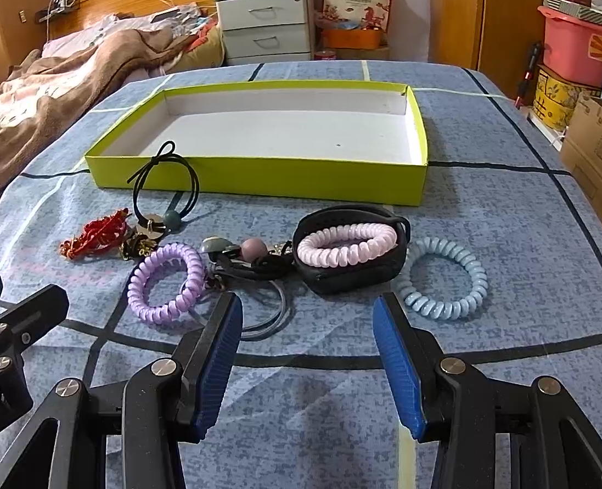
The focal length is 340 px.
[request] Camera-to-point x=166, y=285 range?
[A] 13.7 inches [B] 4.0 inches [C] 7.4 inches [D] 2.2 inches
[reply] [C] 7.4 inches
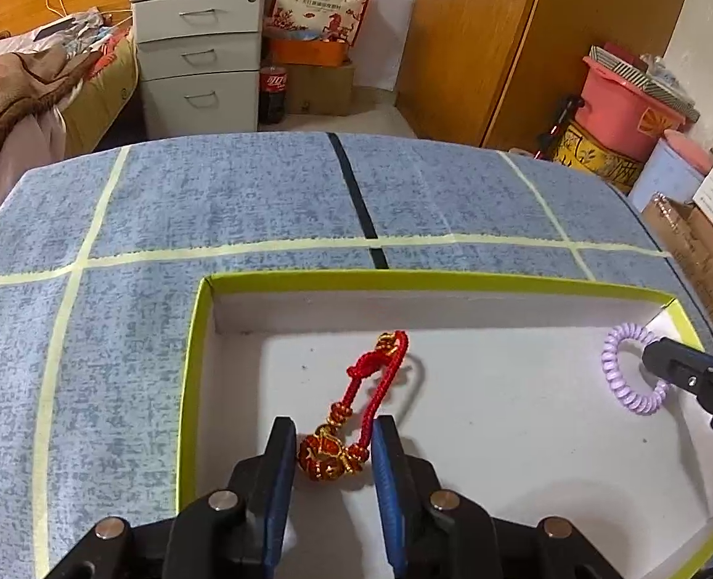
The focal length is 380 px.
[request] Camera-to-point x=143, y=137 range?
[A] 42.5 inches [B] 23.5 inches [C] 7.2 inches [D] 13.0 inches
[reply] [A] 42.5 inches
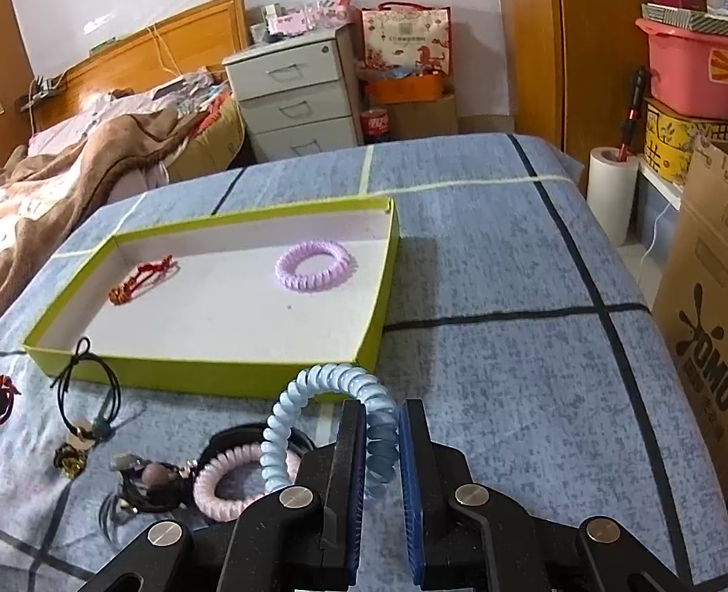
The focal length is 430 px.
[request] Camera-to-point x=655, y=83 range?
[A] 29.5 inches [B] 16.5 inches
[reply] [A] 29.5 inches
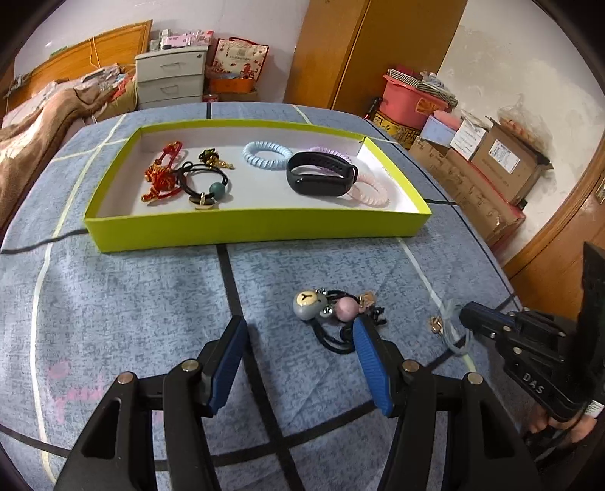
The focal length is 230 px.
[request] Camera-to-point x=112, y=184 range?
[A] 5.4 inches [B] 8.2 inches
[reply] [A] 5.4 inches
